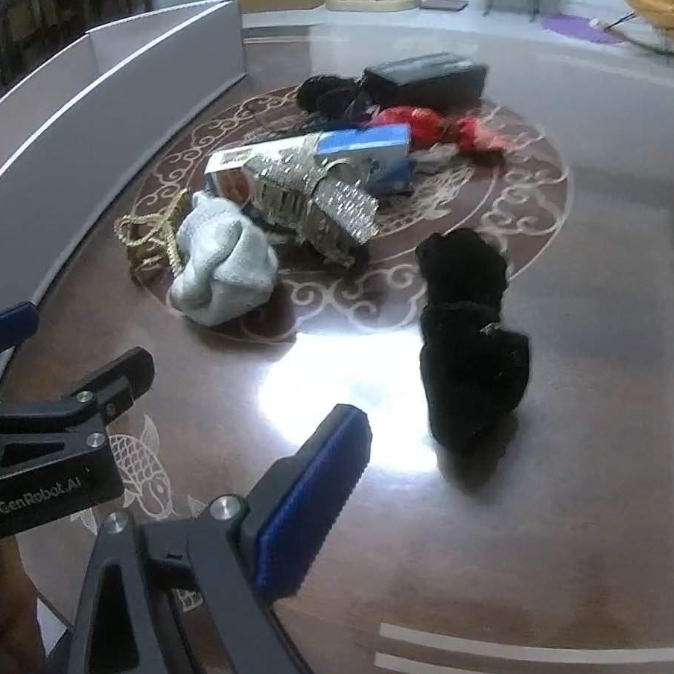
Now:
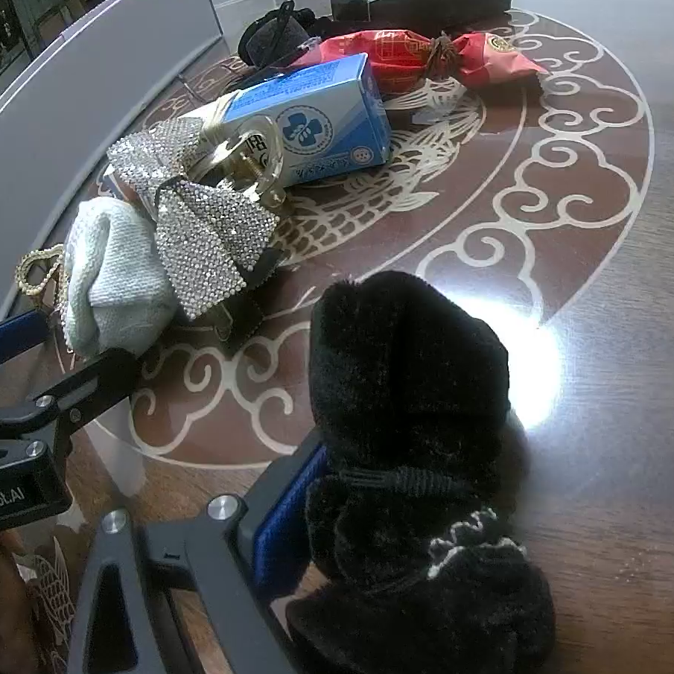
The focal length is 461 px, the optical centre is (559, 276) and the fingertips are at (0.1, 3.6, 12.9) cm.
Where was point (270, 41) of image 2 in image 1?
[335, 100]
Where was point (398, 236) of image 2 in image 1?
[428, 232]
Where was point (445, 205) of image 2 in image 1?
[454, 218]
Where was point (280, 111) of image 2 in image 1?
[357, 153]
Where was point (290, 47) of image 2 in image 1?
[355, 109]
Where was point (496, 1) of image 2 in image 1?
[475, 92]
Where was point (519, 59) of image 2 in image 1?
[495, 139]
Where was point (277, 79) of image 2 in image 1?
[353, 131]
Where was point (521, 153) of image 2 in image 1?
[495, 194]
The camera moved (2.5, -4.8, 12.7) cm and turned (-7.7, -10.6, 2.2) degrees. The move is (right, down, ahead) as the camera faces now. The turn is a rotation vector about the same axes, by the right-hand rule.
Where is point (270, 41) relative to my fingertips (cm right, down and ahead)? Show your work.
In image 1: (335, 100)
Lens distortion: too large to triangulate
Depth by eye ≈ 15.7 cm
Right of the camera ≈ -13.1 cm
Down from the camera ≈ -10.6 cm
Offset = (right, down, depth) − fingertips = (-13.1, -10.6, 15.7) − (0.1, 3.6, 12.9) = (-13.2, -14.2, 2.8) cm
Would closing now pinch that exact spot? no
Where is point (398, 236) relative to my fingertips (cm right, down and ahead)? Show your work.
In image 1: (428, 232)
Lens distortion: small
Without the rotation = (428, 232) rotated by (7.7, 10.6, -2.2) degrees = (512, 174)
Disparity in x = 512 − 398 = 114 px
Pixels from centre = 512 − 559 = -47 px
Depth = (focal length × move right − pixels from centre × move ahead) / disparity = (461 × 2.5 − (-47) × 12.7) / 114 = (1152.5 − (-596.9)) / 114 = 1749.4 / 114 = 15.3 cm
Right of the camera ≈ -5.7 cm
Down from the camera ≈ -1.4 cm
Offset = (right, down, depth) − fingertips = (-5.7, -1.4, 15.3) − (0.1, 3.6, 12.9) = (-5.8, -5.0, 2.4) cm
Would closing now pinch that exact spot? no
